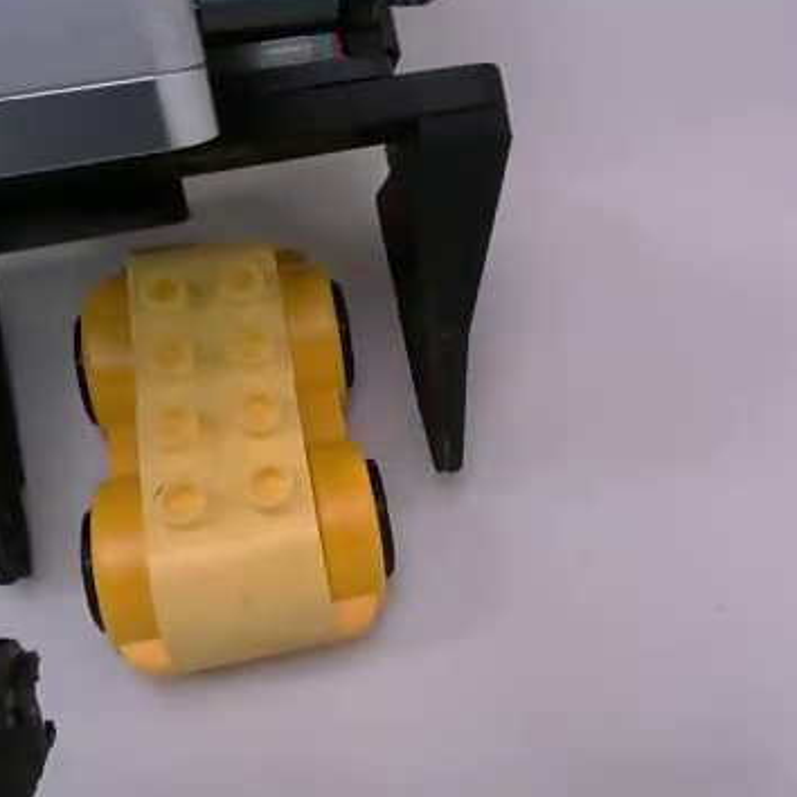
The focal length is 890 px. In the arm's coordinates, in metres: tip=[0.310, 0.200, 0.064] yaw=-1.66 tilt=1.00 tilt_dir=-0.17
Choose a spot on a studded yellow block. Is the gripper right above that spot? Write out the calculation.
Studded yellow block: at (237, 532)
Where the gripper would land: (410, 784)
Error right in the picture ≈ -0.036 m
Error up in the picture ≈ 0.038 m
Picture right, in the arm's axes = (cos(yaw), sin(yaw)) = (cos(-1.66), sin(-1.66)) = (-0.089, -0.996)
Picture up, in the arm's axes = (-sin(yaw), cos(yaw)) = (0.996, -0.089)
Move = error right × picture right + error up × picture up = -0.036 × (-0.089, -0.996) + 0.038 × (0.996, -0.089) = (0.041, 0.032) m
New position = tip + move = (0.310, 0.200) + (0.041, 0.032) = (0.351, 0.232) m
Distance to move = √(0.041² + 0.032²) = 0.052 m
Lined up (within 0.02 m)? 0.052 ≥ 0.02, so no
